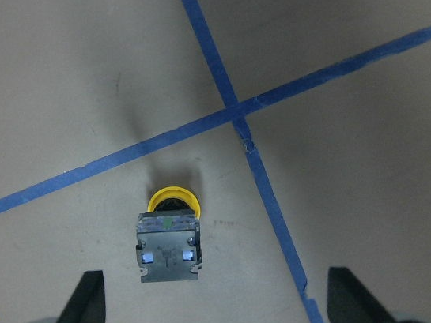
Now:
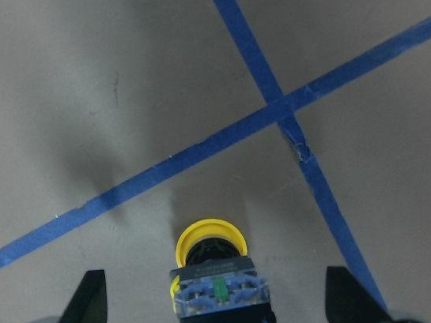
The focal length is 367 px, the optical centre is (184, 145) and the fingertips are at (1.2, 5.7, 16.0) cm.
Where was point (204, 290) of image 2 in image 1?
[157, 222]
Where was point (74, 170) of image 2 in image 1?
[81, 140]
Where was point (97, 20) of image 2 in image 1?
[110, 35]
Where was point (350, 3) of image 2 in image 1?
[291, 41]
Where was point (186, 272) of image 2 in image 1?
[148, 213]
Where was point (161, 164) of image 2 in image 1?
[145, 142]
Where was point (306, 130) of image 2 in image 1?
[252, 130]
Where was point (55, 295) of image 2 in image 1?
[57, 230]
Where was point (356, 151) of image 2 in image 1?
[288, 149]
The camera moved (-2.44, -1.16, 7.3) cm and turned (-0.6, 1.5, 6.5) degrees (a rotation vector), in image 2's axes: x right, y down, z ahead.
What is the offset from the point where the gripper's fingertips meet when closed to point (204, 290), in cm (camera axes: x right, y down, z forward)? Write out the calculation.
In image 1: (157, 222)
Lens distortion: small
With the camera's turn undone = (157, 222) rotated by (0.6, -1.5, -6.5) degrees = (156, 221)
Shift in y = 221 - 290 = -69 px
Pixels from centre = 221 - 145 = 76 px
Depth = (focal length × move down - pixels from centre × move ahead) / shift = (367 × (-1.16) - 76 × 7.3) / (-69) = (-425.72 - 554.8) / (-69) = -980.52 / (-69) = 14.2 cm
Right of the camera = (x - centre x) × depth / focal length = (204 - 184) × 14.2 / 367 = 0.8 cm
Down from the camera = (y - centre y) × depth / focal length = (290 - 145) × 14.2 / 367 = 5.6 cm
Offset = (right, down, depth) - fingertips = (0.8, 5.6, 14.2) - (1.2, 5.7, 16.0) = (-0.4, -0.1, -1.8) cm
Between the fingers? yes
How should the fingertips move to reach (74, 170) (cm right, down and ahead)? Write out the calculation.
In image 1: (81, 140)
Lens distortion: small
With the camera's turn undone = (81, 140) rotated by (0.6, -1.5, -6.5) degrees = (70, 148)
Shift in y = 148 - 170 = -22 px
Pixels from centre = 148 - 145 = 3 px
Depth = (focal length × move down - pixels from centre × move ahead) / shift = (367 × (-1.16) - 3 × 7.3) / (-22) = (-425.72 - 21.9) / (-22) = -447.62 / (-22) = 20.3 cm
Right of the camera = (x - centre x) × depth / focal length = (74 - 184) × 20.3 / 367 = -6.1 cm
Down from the camera = (y - centre y) × depth / focal length = (170 - 145) × 20.3 / 367 = 1.4 cm
Offset = (right, down, depth) - fingertips = (-6.1, 1.4, 20.3) - (1.2, 5.7, 16.0) = (-7.3, -4.3, 4.3) cm
Between the fingers? no
